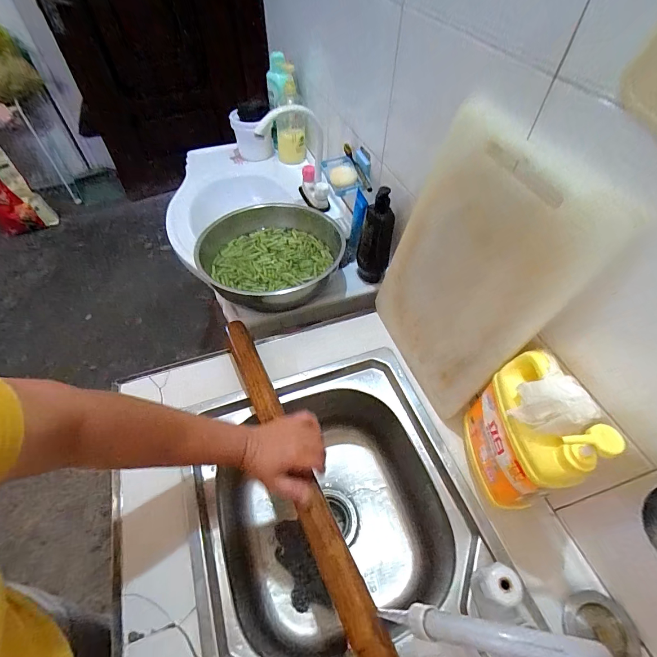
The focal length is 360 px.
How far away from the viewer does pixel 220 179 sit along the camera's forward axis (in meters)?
1.153

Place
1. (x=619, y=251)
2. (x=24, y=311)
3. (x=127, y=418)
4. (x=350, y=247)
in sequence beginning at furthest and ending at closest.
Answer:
(x=24, y=311), (x=350, y=247), (x=127, y=418), (x=619, y=251)

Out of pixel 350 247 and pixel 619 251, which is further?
pixel 350 247

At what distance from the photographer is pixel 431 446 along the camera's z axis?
1.953ft

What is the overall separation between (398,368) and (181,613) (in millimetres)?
473

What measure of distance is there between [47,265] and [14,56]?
0.965m

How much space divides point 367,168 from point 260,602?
34.32 inches

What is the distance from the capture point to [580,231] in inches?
14.00

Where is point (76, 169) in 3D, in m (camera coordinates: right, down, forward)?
(-1.482, -0.938, 2.094)

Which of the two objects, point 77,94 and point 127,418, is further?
point 77,94

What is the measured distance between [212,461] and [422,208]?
47.9 centimetres

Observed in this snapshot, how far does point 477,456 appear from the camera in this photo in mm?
516

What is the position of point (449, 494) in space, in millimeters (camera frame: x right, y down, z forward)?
(188, 256, 551)

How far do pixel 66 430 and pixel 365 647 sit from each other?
388 millimetres

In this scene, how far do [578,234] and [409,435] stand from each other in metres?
0.407

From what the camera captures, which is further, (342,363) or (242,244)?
(242,244)

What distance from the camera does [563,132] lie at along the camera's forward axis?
355mm

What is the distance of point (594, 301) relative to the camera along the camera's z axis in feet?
1.215

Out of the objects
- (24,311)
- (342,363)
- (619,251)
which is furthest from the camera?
(24,311)

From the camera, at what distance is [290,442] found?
1.619 ft

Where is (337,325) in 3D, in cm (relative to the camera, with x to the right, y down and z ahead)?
(1.8, -0.6, 73.0)

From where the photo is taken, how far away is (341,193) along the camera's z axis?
0.823 m

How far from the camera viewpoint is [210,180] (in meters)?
1.151
